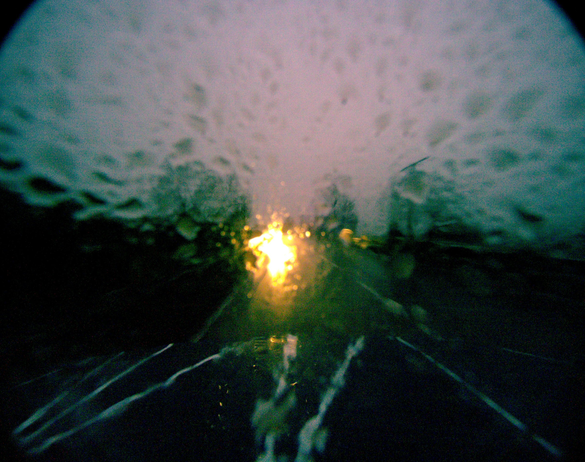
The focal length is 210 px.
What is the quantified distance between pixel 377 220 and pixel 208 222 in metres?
22.4

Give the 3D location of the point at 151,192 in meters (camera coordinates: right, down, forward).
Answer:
(-18.96, -5.45, 27.42)

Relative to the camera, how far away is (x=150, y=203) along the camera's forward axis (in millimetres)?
27751

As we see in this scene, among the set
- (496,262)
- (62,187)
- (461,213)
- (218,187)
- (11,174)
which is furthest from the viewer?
(62,187)

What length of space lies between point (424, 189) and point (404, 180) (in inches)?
837

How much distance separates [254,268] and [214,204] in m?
30.2

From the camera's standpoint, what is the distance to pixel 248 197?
2841 cm

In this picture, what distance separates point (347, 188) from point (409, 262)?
188ft

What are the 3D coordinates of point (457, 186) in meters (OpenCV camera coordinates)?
(26.81, -7.71, 33.67)

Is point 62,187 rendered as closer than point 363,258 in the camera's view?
No

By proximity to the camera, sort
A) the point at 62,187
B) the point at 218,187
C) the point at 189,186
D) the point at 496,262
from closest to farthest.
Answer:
1. the point at 496,262
2. the point at 189,186
3. the point at 218,187
4. the point at 62,187

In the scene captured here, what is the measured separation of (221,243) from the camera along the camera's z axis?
114 feet

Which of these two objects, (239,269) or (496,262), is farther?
(239,269)

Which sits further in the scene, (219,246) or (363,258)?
(219,246)

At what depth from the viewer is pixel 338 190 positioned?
60.1 meters

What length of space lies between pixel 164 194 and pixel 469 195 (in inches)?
1868

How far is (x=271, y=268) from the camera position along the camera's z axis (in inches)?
353

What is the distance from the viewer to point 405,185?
18.1m

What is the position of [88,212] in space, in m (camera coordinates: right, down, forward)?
(-9.35, -0.93, 9.34)

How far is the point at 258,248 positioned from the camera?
19881mm

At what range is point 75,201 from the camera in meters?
9.54

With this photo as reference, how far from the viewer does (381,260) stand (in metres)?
10.3

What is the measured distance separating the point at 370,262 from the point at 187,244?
62.8 feet
